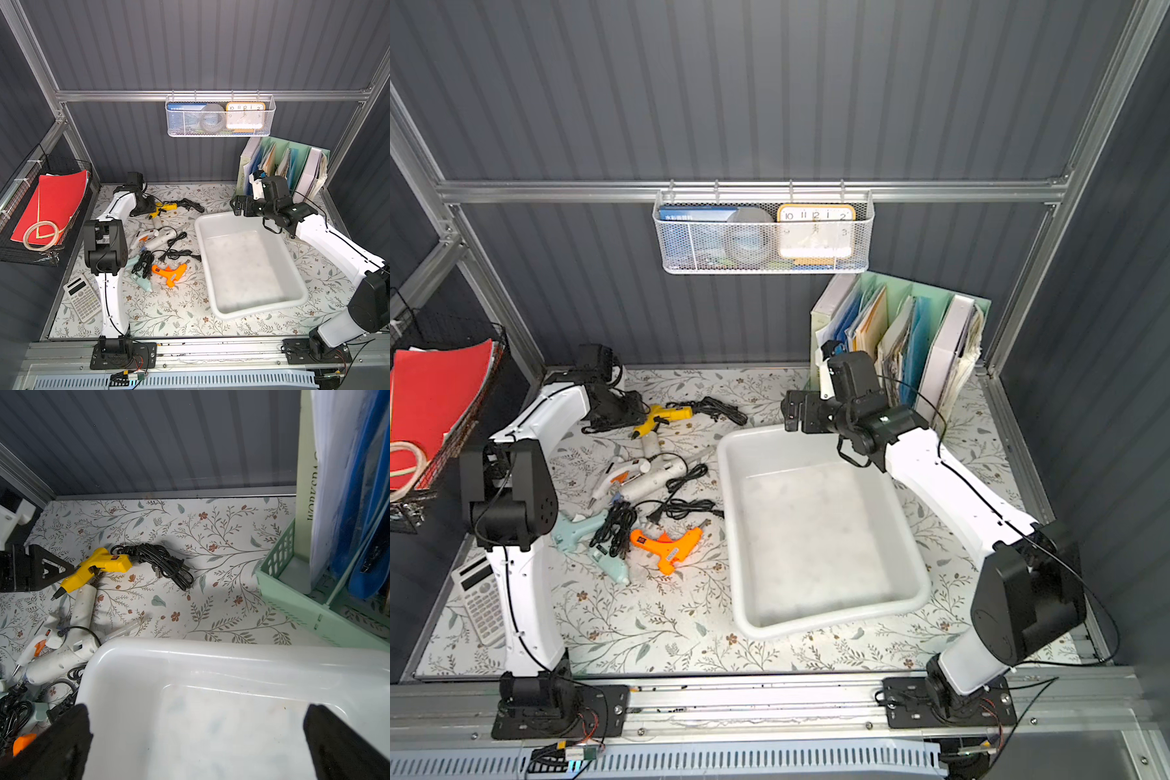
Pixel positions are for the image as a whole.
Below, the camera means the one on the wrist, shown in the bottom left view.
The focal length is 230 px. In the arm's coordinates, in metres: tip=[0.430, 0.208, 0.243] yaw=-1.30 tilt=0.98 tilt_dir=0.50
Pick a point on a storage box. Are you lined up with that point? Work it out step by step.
Storage box: at (203, 648)
Spot straight below the gripper: (257, 716)
Error right in the picture ≈ -0.035 m
Error up in the picture ≈ 0.054 m
Picture right, in the arm's axes = (cos(yaw), sin(yaw)) = (cos(-1.30), sin(-1.30)) = (0.267, -0.964)
Picture up, in the arm's axes = (-sin(yaw), cos(yaw)) = (0.964, 0.267)
Move = error right × picture right + error up × picture up = -0.035 × (0.267, -0.964) + 0.054 × (0.964, 0.267) = (0.043, 0.048) m
New position = tip + move = (0.430, 0.208) + (0.043, 0.048) = (0.473, 0.256) m
Length of the move = √(0.043² + 0.048²) = 0.064 m
Lined up (within 0.02 m)? 0.064 ≥ 0.02, so no
